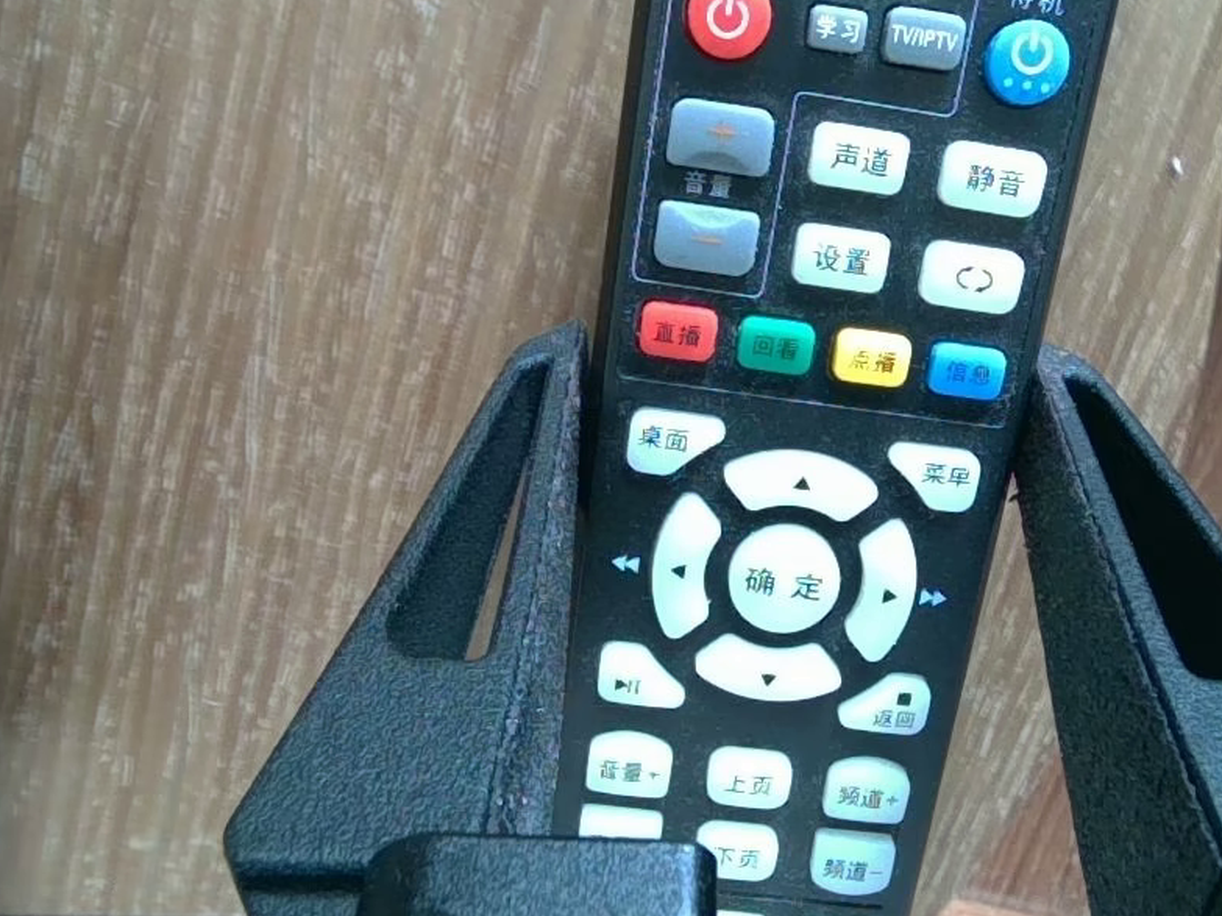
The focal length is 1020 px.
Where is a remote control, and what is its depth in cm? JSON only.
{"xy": [865, 56], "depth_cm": 10.8}
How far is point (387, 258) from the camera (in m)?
0.14
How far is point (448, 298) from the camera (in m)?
0.14
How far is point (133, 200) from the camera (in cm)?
13.3
